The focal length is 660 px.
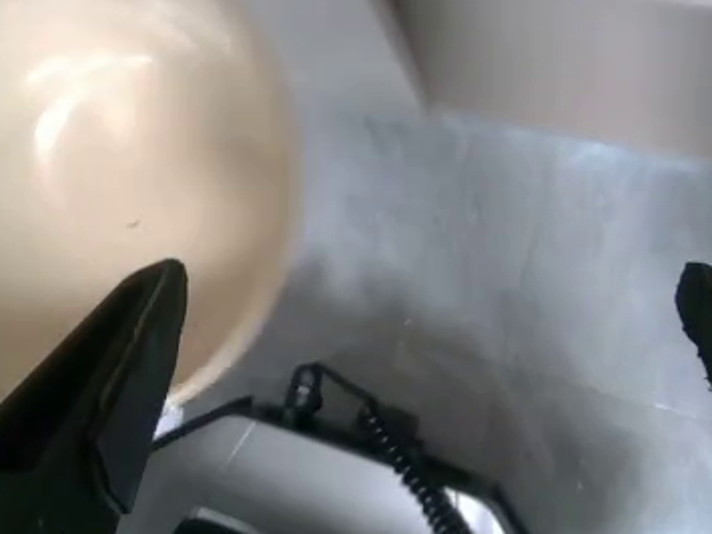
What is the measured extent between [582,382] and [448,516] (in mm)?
318

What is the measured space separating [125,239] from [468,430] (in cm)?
59.4

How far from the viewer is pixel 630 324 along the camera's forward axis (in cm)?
74.0

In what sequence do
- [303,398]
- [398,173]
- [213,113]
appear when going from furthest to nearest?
[398,173] → [303,398] → [213,113]

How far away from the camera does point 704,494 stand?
71.1cm

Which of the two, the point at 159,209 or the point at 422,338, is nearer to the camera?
the point at 159,209

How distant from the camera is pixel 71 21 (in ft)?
0.761

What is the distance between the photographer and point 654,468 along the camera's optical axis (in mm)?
725

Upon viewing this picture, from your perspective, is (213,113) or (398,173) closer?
(213,113)

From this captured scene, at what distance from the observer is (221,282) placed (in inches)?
10.10

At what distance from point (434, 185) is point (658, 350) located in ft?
1.070

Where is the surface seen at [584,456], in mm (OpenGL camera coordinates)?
(268, -222, -744)

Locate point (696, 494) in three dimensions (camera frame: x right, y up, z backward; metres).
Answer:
(0.388, -0.259, -0.713)

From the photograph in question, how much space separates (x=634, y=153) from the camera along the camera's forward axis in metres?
0.743

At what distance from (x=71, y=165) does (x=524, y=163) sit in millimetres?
605

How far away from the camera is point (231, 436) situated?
61.6 cm

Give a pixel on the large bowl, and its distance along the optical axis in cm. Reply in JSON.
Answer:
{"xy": [51, 155], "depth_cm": 26.0}

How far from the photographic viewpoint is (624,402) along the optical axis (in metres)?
0.737
